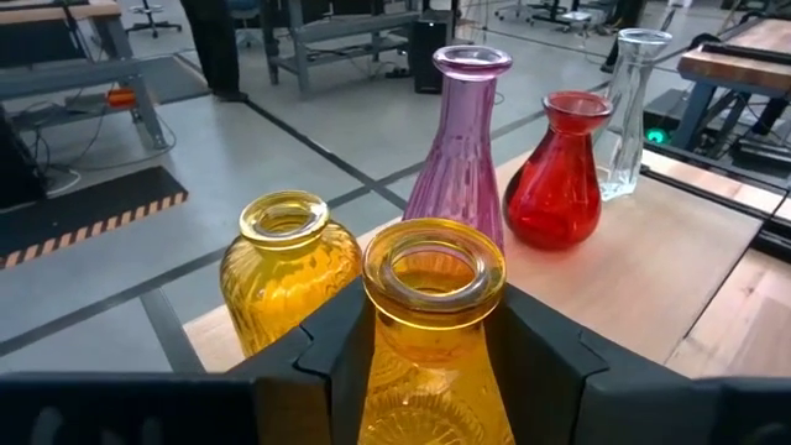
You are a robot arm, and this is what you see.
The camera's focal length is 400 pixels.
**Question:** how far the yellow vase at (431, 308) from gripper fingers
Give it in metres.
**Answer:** Roughly 0.026 m.

